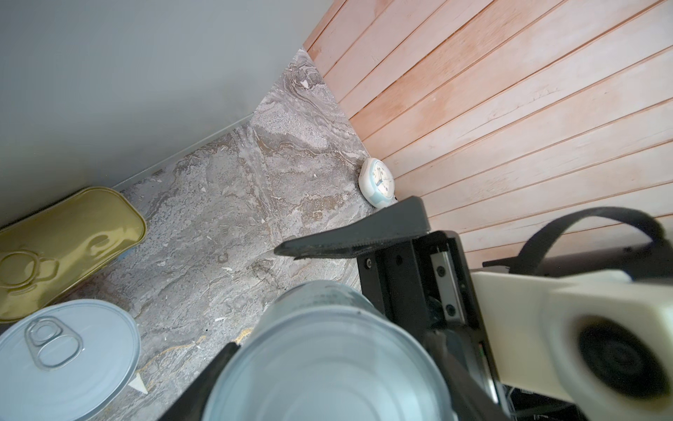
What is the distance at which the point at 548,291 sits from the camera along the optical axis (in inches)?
3.35

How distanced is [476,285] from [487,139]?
525 mm

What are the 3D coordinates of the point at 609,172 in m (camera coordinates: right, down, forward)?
(0.553, -0.083, 0.464)

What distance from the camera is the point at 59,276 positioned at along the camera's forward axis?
17.2 cm

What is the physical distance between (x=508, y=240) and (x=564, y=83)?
35.4cm

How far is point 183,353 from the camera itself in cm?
24.6

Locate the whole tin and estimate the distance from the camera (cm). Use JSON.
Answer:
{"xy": [66, 247], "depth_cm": 17.7}

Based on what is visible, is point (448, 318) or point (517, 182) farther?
point (517, 182)

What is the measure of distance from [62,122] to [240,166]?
22.4 centimetres

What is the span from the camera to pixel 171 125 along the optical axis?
207 mm

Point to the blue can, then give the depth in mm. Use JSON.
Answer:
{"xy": [328, 364], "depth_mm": 71}

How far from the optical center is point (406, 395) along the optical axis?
0.229 feet

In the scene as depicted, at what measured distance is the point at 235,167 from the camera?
33.7cm

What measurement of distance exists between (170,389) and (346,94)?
24.82 inches

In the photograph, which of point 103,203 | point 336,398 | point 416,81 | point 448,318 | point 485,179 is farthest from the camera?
point 485,179

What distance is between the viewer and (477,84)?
0.48m

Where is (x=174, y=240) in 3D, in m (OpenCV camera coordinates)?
(-0.175, 0.024, 0.266)

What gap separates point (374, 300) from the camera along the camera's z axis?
0.16m

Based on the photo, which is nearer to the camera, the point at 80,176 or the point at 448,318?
the point at 448,318
